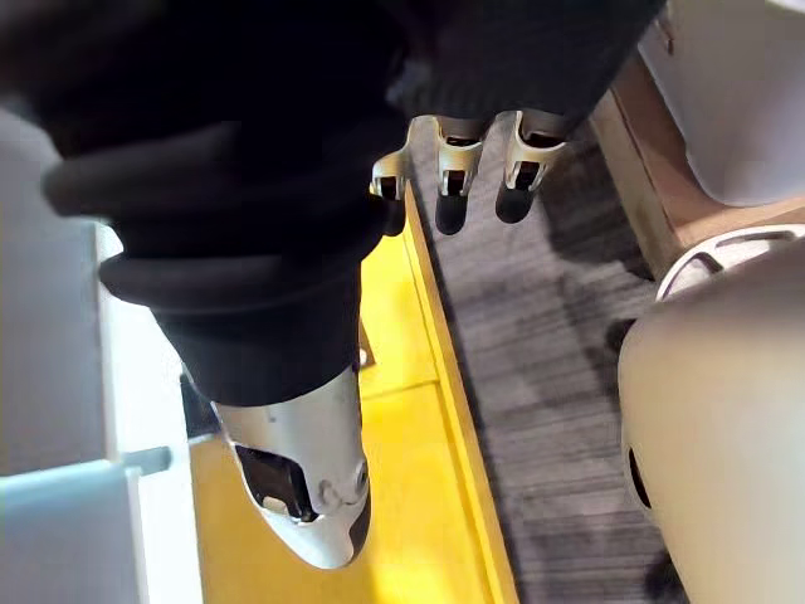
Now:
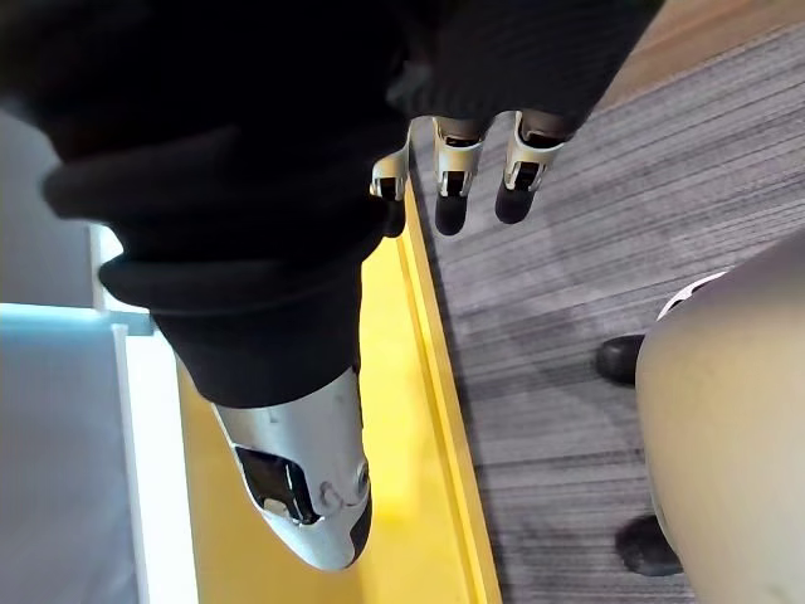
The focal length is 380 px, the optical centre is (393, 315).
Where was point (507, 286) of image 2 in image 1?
[574, 471]
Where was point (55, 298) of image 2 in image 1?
[76, 462]
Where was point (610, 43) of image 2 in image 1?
on the gripper
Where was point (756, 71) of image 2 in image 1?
out of view
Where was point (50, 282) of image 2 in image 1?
[71, 444]
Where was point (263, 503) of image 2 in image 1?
on the gripper
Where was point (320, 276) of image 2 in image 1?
on the gripper
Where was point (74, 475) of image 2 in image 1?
out of view
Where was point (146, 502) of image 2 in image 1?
out of view
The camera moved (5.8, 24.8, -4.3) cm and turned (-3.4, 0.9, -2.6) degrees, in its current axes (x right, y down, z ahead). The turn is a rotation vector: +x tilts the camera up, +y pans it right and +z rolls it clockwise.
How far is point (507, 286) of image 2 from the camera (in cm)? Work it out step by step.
In image 1: (574, 471)
Lens distortion: small
Corrected for the turn = (574, 471) rotated by (3.4, -0.9, 2.6) degrees = (556, 452)
Shift in y = 452 - 286 = 166 px
Pixels from centre = 452 - 315 = 137 px
Depth = (focal length · move down - pixels from centre · move ahead) / shift = (380 · 24.8 - 137 · (-4.3)) / 166 = (9424 - (-589.1)) / 166 = 10013.1 / 166 = 60.3 cm
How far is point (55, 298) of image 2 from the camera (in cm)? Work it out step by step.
In image 1: (76, 462)
Lens distortion: small
Corrected for the turn = (76, 462) rotated by (3.4, -0.9, 2.6) degrees = (66, 424)
Shift in y = 424 - 298 = 126 px
Pixels from centre = 424 - 315 = 109 px
Depth = (focal length · move down - pixels from centre · move ahead) / shift = (380 · 24.8 - 109 · (-4.3)) / 126 = (9424 - (-468.7)) / 126 = 9892.7 / 126 = 78.5 cm
